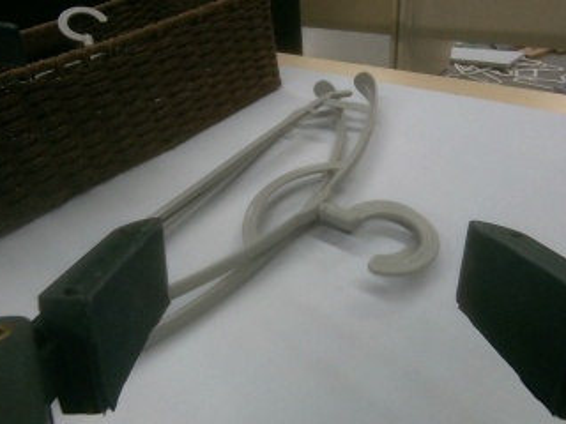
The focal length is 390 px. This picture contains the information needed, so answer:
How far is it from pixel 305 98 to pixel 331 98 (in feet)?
0.209

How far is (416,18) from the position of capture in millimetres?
1531

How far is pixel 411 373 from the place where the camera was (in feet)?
0.657

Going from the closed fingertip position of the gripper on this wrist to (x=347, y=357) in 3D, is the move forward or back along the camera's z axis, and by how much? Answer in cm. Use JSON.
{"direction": "forward", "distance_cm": 9.9}

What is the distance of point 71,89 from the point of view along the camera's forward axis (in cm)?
33.5

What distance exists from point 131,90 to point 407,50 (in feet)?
5.237

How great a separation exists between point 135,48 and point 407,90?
0.306 metres

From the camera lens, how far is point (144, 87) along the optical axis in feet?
1.249

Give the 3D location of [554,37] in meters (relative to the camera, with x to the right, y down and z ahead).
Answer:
(0.881, -0.566, 1.251)

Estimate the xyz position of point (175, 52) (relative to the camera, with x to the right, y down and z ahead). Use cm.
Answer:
(-11.0, -16.4, 39.2)

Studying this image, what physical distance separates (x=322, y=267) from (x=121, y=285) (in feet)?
0.655

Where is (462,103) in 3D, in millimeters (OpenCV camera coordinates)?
(196, -119, 421)

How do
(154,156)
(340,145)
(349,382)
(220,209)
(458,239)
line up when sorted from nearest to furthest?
(349,382) → (458,239) → (220,209) → (340,145) → (154,156)

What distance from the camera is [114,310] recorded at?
7.1 cm

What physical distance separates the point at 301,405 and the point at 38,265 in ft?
0.772

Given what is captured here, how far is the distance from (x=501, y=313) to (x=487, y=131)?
0.337 m

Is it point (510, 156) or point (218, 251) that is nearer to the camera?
point (218, 251)

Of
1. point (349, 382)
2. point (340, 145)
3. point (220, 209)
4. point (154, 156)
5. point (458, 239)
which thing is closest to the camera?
point (349, 382)

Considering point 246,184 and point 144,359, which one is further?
point 246,184

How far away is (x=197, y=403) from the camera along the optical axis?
200mm

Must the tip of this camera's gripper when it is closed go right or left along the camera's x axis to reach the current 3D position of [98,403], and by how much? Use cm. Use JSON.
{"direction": "left", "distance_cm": 4.0}

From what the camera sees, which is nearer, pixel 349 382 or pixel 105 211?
pixel 349 382

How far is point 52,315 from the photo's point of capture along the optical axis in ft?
0.210

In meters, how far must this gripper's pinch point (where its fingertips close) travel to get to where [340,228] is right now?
0.180

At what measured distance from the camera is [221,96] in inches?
17.72

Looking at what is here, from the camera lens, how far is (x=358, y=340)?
218 mm

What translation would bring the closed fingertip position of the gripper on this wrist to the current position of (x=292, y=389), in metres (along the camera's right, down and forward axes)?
(-0.002, 0.087, 0.088)
